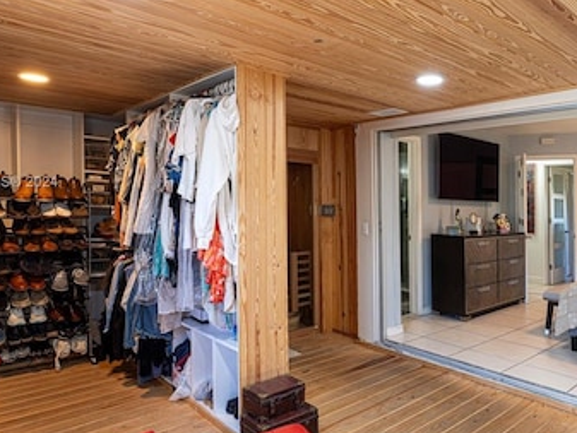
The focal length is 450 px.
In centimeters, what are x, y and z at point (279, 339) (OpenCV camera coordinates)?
(-2, 77, 301)

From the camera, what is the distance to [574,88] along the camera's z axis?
2816 mm

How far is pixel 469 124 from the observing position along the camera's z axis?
3.77m

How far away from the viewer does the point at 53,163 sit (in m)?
4.71

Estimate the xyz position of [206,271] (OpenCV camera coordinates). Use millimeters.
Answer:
(-488, 341, 3131)

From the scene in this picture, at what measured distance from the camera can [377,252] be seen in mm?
4637

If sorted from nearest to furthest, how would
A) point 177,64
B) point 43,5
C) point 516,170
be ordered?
1. point 43,5
2. point 177,64
3. point 516,170

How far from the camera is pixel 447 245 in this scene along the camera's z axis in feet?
17.5

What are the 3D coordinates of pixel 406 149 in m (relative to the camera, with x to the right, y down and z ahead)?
(1.47, -0.83, 5.37)

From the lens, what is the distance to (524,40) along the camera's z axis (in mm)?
2006

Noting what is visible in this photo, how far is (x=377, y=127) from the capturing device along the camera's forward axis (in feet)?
14.8

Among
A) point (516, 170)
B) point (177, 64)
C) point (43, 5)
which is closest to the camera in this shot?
point (43, 5)

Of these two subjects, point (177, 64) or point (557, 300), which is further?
point (557, 300)

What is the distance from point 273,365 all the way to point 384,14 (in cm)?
218

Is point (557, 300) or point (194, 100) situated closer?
point (194, 100)

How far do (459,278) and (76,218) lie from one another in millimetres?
4028

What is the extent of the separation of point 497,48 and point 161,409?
10.5ft

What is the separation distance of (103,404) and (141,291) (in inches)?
32.7

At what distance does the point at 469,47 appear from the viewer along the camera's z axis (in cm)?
217

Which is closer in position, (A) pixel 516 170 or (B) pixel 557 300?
(B) pixel 557 300

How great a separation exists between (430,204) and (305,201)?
162 cm

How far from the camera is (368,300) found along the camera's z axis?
4698mm

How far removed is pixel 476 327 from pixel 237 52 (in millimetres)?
3990
